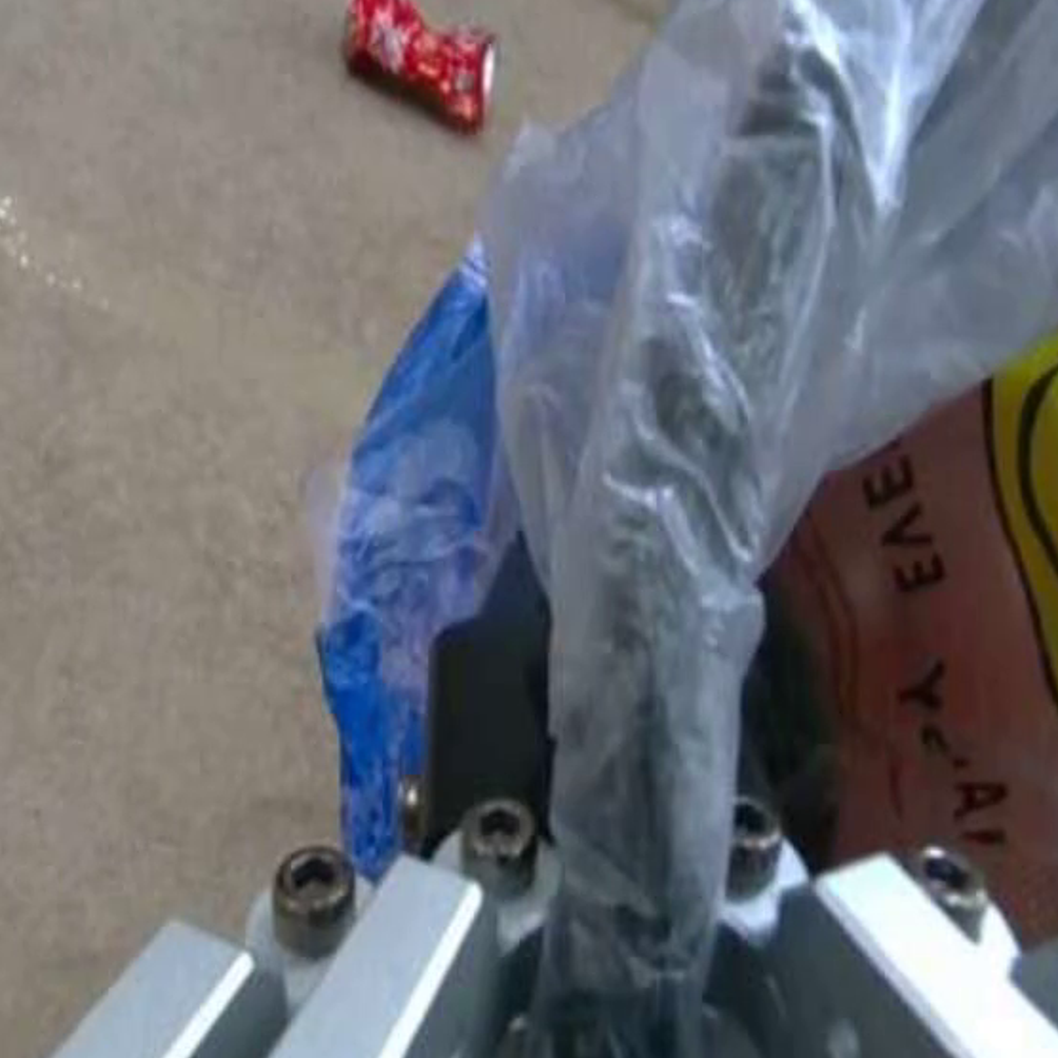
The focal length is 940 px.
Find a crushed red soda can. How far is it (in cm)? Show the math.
Position in the image: (394, 48)
Edge pixels: (346, 19), (489, 87)
Apparent size = √((489 - 346)² + (87 - 19)²) = 158 px
Real size ≈ 11.9 cm
Distance = focal length · real size / apparent size = 940 · 11.9 / 158 = 70.8 cm
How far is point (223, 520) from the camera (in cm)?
50.8
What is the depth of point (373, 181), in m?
0.704
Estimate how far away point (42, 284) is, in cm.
53.9
